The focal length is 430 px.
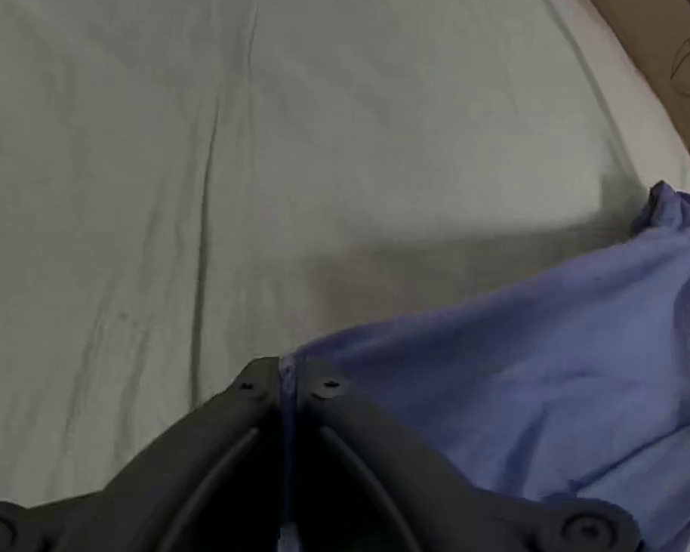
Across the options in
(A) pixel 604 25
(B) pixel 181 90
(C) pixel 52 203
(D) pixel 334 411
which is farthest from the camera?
(A) pixel 604 25

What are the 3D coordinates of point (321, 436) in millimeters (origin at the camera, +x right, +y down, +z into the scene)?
(-4, 33, 85)

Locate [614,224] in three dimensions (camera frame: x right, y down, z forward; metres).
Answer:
(0.286, -0.040, 0.400)

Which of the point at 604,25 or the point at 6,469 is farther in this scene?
the point at 604,25

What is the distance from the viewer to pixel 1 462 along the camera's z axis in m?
0.142

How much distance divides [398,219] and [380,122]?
79 millimetres

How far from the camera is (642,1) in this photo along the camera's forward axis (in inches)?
26.66

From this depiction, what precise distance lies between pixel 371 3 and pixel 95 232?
338 mm

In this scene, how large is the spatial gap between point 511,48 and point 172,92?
41.2 cm

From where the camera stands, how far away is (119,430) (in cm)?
17.1

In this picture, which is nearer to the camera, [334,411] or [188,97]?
[334,411]

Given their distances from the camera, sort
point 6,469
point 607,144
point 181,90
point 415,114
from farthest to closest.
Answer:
point 607,144 > point 415,114 > point 181,90 > point 6,469

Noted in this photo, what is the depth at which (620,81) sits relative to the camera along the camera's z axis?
605mm

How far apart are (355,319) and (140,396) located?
4.70 inches

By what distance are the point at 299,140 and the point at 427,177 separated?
9.8 centimetres

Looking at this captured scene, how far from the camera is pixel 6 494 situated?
13.8 centimetres

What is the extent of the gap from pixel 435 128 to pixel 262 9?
0.173 m

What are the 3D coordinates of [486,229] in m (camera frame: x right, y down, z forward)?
(0.105, -0.031, 0.309)

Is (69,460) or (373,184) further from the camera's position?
(373,184)

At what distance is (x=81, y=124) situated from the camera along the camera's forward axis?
203mm

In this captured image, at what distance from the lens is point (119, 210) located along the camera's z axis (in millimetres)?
201

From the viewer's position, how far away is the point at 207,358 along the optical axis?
0.199m

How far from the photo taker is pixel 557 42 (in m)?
0.530
